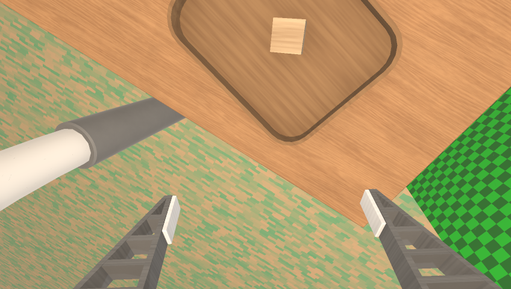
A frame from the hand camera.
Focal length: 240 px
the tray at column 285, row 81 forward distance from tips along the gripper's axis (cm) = 22.3
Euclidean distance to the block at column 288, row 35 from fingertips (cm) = 21.0
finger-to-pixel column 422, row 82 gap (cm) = 27.5
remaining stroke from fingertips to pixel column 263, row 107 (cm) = 22.0
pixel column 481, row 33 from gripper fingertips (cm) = 31.4
